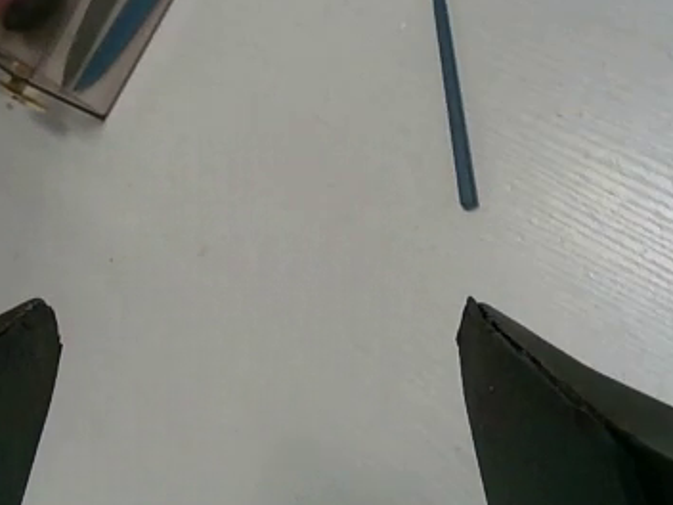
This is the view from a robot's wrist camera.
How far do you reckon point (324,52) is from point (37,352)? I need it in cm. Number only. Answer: 28.1
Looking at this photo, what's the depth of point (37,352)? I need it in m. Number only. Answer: 0.133
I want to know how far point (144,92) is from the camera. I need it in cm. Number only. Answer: 43.3
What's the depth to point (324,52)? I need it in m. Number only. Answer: 0.382
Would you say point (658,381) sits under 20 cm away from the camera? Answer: no
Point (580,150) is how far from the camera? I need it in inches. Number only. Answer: 12.4
